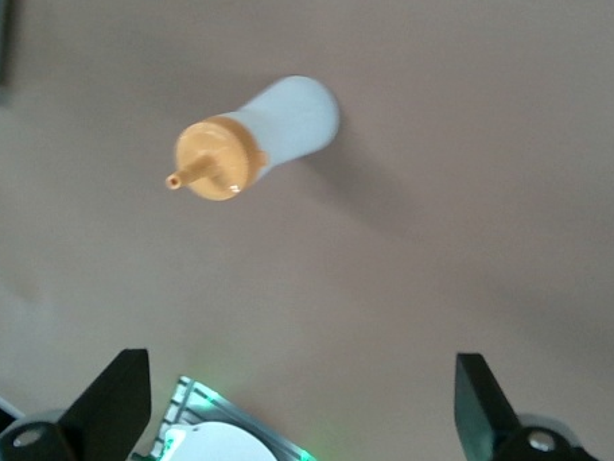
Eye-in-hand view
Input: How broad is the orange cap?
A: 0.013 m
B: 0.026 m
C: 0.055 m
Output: C
